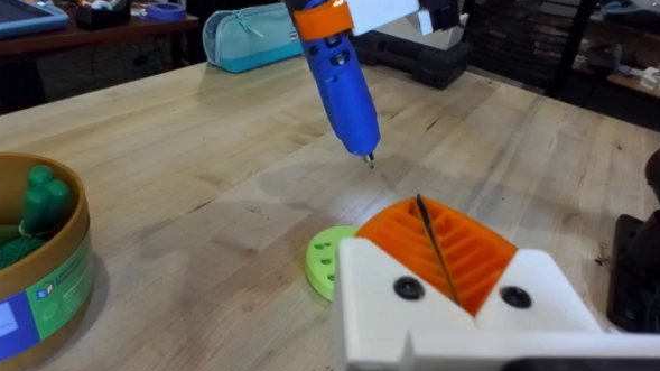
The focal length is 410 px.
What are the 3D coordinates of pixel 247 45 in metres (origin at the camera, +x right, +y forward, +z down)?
(-0.148, 0.725, -0.250)

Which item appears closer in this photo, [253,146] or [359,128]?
[359,128]

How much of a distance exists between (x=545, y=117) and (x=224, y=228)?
0.621m

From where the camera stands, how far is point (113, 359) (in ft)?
0.916

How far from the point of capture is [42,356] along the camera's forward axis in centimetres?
26.4

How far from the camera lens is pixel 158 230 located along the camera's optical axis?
382 mm

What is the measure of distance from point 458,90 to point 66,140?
2.137 feet

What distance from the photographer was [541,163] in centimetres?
60.0

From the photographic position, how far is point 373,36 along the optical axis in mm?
843

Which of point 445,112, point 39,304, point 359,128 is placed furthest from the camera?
point 445,112

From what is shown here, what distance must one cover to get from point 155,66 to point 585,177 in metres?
2.346

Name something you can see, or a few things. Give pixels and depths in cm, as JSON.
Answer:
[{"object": "teal pouch", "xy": [249, 36], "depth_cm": 72.4}, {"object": "blue screwdriver", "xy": [343, 75], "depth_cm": 32.6}, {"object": "tan bucket", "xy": [31, 283], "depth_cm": 22.8}]

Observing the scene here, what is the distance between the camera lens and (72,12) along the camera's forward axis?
1.137 metres

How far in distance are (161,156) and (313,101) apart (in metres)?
0.270

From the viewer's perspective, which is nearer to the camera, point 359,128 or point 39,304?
point 39,304

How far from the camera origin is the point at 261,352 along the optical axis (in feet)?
0.984

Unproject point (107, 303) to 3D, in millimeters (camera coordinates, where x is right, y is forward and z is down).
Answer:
(-174, 313, 92)

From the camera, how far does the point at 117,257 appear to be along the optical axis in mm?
350
